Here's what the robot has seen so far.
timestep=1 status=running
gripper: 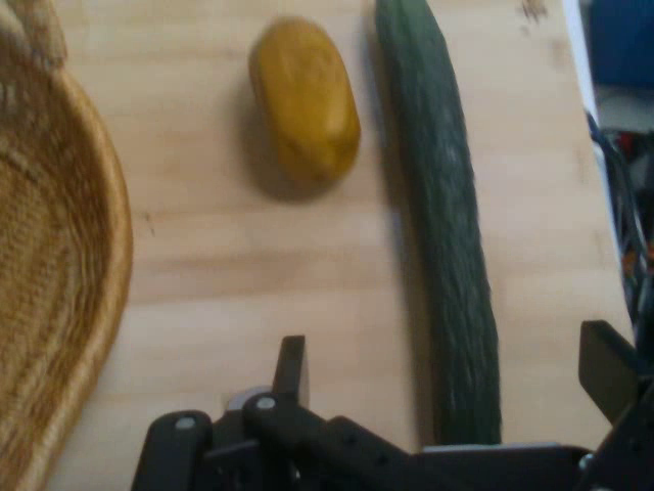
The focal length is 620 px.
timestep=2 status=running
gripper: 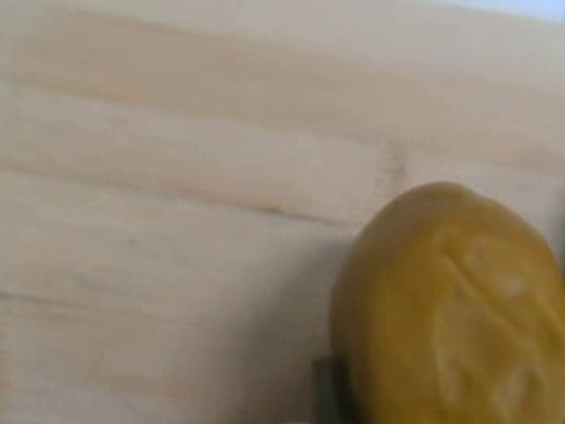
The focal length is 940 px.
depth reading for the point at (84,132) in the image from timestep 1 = 29cm
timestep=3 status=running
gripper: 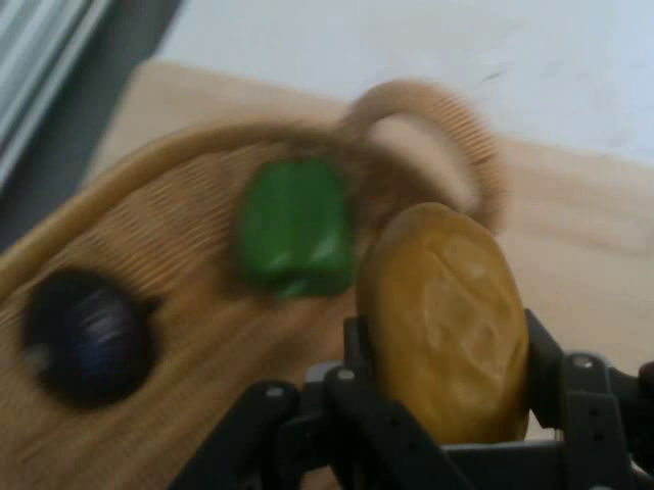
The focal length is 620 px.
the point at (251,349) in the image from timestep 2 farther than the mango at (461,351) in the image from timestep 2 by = 10cm
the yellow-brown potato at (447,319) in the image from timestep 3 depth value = 16cm
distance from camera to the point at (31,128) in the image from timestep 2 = 27cm
